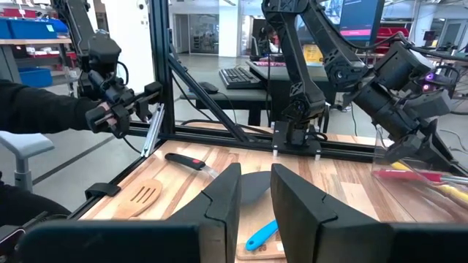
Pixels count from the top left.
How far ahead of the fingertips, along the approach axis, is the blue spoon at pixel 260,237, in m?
0.170 metres
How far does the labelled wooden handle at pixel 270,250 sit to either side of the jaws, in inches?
right 1.6 inches
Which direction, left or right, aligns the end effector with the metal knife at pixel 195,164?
left
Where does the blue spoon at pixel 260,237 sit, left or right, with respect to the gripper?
right
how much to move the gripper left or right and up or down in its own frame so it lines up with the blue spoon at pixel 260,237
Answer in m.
right 0.027 metres, down 0.205 metres
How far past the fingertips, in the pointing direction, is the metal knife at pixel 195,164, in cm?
36.8 centimetres
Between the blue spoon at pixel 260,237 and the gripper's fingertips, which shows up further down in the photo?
the blue spoon at pixel 260,237
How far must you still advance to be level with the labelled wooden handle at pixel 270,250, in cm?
15.9 centimetres
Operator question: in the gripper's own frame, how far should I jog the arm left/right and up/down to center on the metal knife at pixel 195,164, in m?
left 0.095 metres, down 0.193 metres
